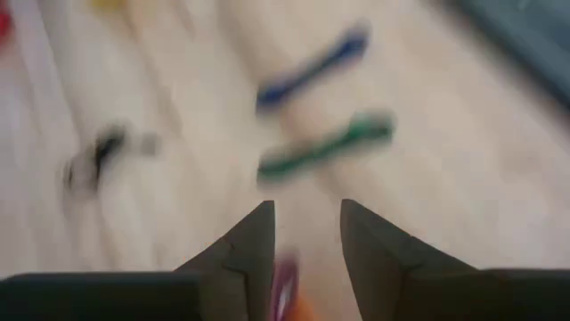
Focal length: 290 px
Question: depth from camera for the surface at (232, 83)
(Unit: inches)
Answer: About 15.3in.

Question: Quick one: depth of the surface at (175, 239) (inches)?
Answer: About 13.2in.

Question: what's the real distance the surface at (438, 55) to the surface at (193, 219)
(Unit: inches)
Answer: About 14.3in.

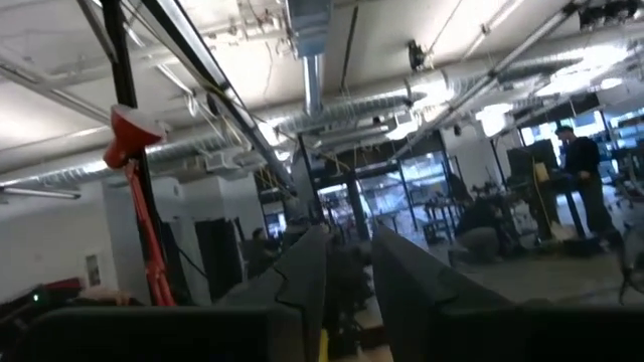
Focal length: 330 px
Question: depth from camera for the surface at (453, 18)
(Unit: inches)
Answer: About 134.1in.

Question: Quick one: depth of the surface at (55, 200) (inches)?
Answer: About 185.2in.

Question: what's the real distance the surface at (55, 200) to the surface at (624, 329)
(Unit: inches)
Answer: About 239.0in.

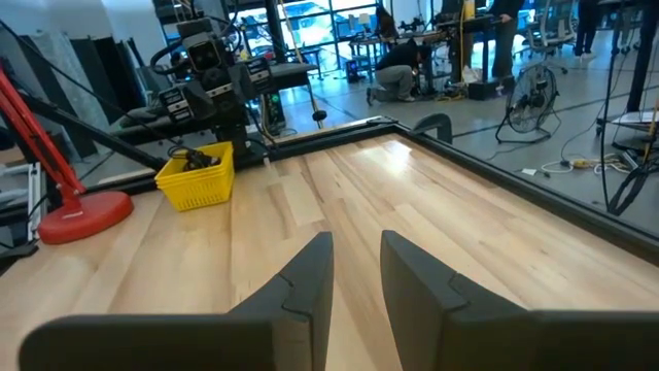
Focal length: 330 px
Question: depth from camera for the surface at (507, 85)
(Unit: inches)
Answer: About 158.2in.

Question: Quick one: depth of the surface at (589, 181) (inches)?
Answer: About 80.4in.

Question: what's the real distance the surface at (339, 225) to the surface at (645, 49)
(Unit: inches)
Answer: About 130.9in.

